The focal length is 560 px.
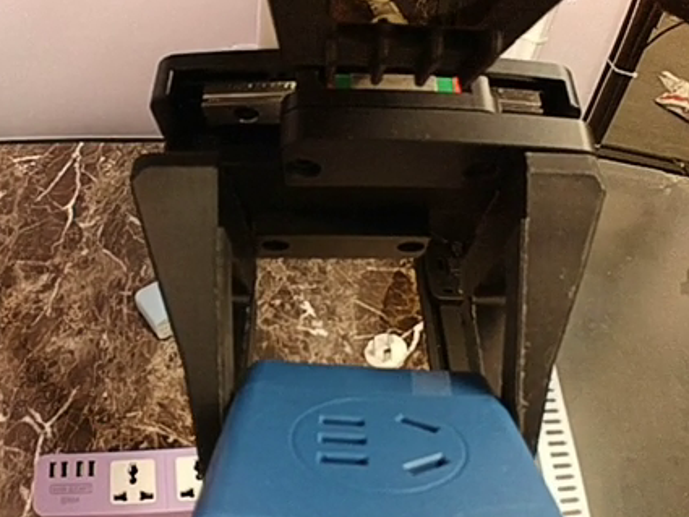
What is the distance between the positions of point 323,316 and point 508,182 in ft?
1.326

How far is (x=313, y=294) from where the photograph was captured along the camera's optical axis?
533mm

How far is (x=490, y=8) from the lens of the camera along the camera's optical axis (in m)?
0.067

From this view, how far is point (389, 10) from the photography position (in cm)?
7.1

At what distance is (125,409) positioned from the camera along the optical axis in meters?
0.425

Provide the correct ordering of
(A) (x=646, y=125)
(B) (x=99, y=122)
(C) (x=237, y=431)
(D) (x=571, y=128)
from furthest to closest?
(A) (x=646, y=125) → (B) (x=99, y=122) → (D) (x=571, y=128) → (C) (x=237, y=431)

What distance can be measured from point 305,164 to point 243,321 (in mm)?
48

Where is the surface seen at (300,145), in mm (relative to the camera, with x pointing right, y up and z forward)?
(-9, 23, 113)

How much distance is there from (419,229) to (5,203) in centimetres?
59.2

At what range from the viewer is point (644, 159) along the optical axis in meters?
0.806

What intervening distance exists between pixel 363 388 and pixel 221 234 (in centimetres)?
4.3

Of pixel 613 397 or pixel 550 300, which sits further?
pixel 613 397

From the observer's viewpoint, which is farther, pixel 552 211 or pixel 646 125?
pixel 646 125

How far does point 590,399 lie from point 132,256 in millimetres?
475

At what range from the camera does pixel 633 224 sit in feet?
2.245

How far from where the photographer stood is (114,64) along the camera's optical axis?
25.50 inches

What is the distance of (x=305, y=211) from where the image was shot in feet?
0.501

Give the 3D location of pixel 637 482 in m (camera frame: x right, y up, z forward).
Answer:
(0.268, -0.198, 0.428)

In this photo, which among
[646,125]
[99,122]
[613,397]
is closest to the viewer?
[613,397]

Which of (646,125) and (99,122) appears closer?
(99,122)

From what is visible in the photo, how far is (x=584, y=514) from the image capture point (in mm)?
403

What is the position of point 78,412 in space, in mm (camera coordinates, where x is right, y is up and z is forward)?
(-222, -125, 415)

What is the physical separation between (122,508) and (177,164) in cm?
32.5
